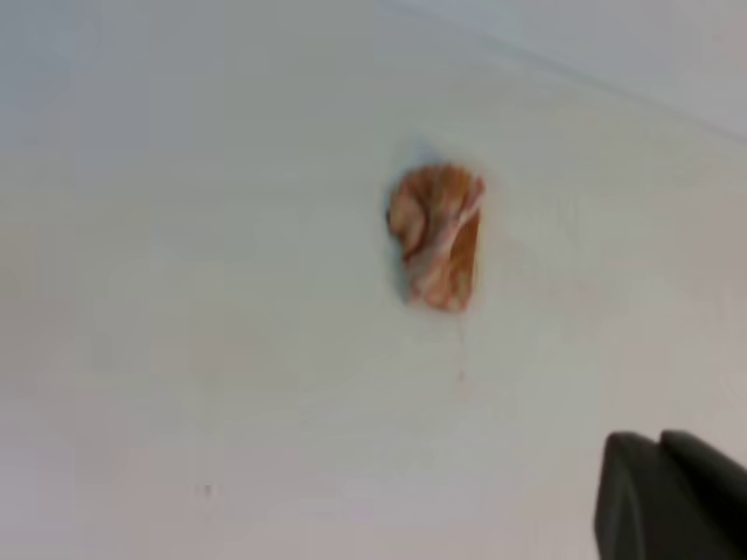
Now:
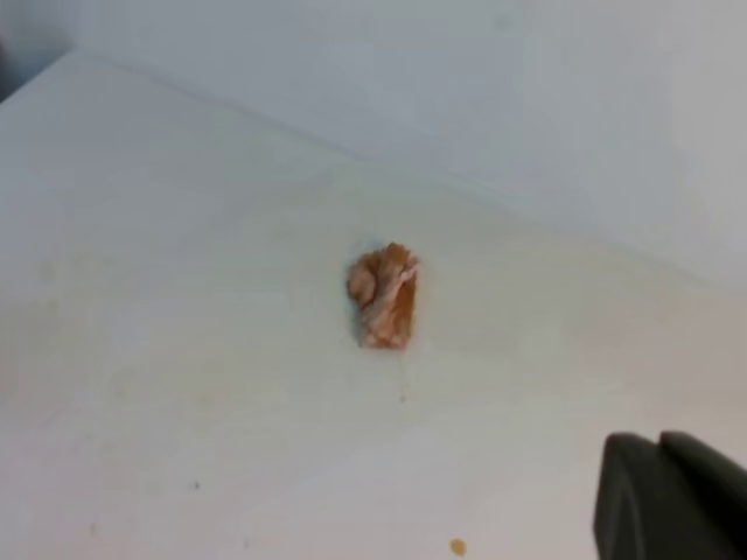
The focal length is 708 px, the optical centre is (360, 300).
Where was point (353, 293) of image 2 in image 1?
[395, 230]
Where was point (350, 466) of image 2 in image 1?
[392, 475]
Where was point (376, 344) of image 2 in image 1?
[426, 307]
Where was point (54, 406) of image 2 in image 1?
[34, 404]
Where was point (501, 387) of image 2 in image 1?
[587, 362]
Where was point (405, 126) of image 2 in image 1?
out of view
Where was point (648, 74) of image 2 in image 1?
out of view
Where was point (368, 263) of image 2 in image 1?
[414, 188]
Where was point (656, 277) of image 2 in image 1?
out of view
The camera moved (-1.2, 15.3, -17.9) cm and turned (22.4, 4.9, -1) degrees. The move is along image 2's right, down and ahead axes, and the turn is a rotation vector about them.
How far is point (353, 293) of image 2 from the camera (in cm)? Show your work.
Same point in image 1: (395, 230)
Lens distortion: small
Without the rotation = (395, 230) rotated by (-22.4, -4.9, 1) degrees = (333, 513)
Shift in y = 513 - 293 = 220 px
Pixels from centre = 513 - 300 = 213 px
Depth = (focal length * move down - pixels from centre * move ahead) / shift = (708 * 15.3 - 213 * (-17.9)) / 220 = (10832.4 - (-3812.7)) / 220 = 14645.1 / 220 = 66.6 cm
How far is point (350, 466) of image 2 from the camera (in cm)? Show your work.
Same point in image 1: (392, 475)
Lens distortion: small
Without the rotation = (392, 475) rotated by (-22.4, -4.9, 1) degrees = (324, 820)
Shift in y = 820 - 466 = 354 px
Pixels from centre = 820 - 300 = 520 px
Depth = (focal length * move down - pixels from centre * move ahead) / shift = (708 * 15.3 - 520 * (-17.9)) / 354 = (10832.4 - (-9308)) / 354 = 20140.4 / 354 = 56.9 cm
